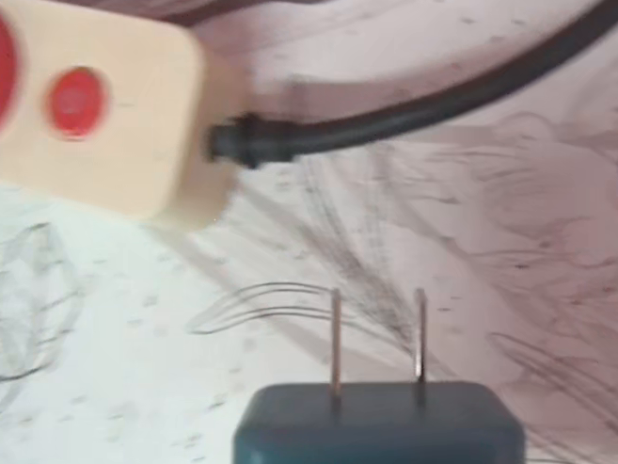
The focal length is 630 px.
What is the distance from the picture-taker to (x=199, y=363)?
0.182 metres

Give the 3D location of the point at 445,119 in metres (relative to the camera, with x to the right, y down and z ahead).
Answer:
(0.032, -0.024, 0.142)

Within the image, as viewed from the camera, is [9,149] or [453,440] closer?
[453,440]

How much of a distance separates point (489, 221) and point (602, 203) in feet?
0.094

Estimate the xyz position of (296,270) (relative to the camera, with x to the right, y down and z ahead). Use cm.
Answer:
(-0.2, 1.0, 17.6)

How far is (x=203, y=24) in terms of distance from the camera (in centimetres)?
19.2

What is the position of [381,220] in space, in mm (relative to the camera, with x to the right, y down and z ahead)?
(20, -3, 170)

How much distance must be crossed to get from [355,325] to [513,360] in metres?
0.042

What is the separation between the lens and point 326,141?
152 millimetres

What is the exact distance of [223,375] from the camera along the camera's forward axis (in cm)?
17.9

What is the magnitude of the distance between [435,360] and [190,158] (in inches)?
3.08

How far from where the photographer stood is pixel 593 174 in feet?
0.510

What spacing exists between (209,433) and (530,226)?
0.102 meters

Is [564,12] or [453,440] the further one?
[564,12]

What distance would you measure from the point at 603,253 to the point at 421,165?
0.169ft

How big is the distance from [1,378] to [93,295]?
0.038 m

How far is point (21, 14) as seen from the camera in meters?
0.173

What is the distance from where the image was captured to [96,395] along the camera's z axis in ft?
0.624

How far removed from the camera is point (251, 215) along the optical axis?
18.2 centimetres

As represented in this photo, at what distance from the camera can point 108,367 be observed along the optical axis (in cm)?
19.0
